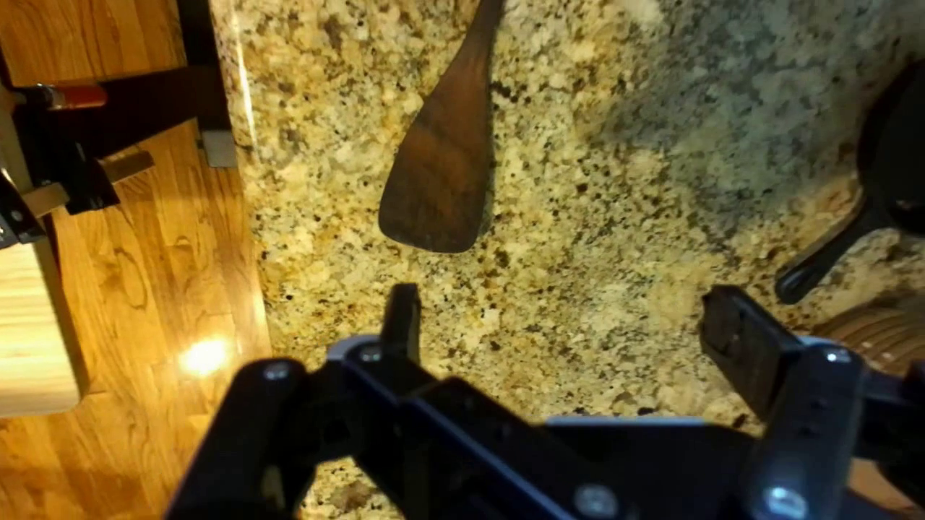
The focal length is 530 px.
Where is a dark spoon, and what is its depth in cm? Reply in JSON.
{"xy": [431, 206], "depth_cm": 36.7}
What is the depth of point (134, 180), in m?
1.238
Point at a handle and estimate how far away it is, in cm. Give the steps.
Location: (807, 269)
Edges: (777, 294), (877, 209)
Span in pixels = sqrt((877 - 777)**2 + (294 - 209)**2) = 131 px
Physical span ~ 10.0 cm
Depth = focal length * physical span / span in pixels = 530 * 10.0 / 131 = 40.5 cm
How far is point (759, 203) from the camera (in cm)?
43.3
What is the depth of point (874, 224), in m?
0.425
